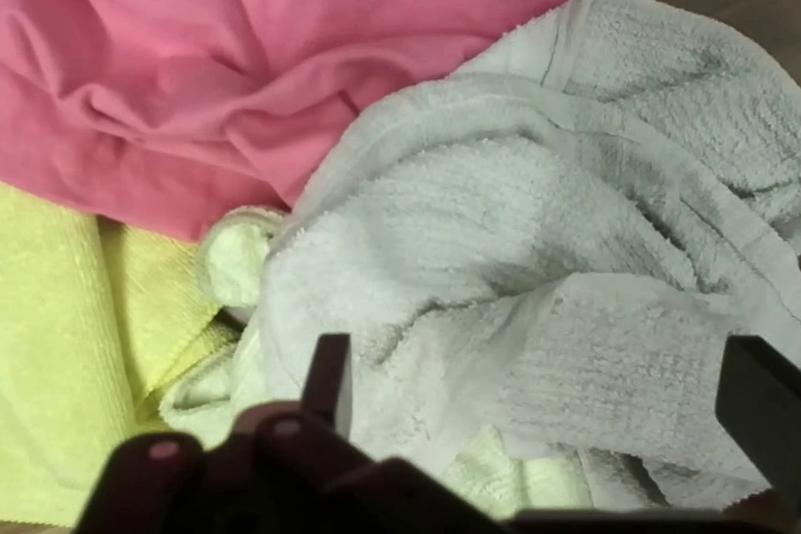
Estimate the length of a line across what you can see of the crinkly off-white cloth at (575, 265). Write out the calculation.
True size: about 16.9 cm
Endpoints: (523, 455), (648, 0)
Apparent size = sqrt((648 - 523)^2 + (455 - 0)^2) = 472 px
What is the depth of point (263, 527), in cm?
11.5
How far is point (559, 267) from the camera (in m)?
0.218
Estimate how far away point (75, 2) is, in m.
0.227
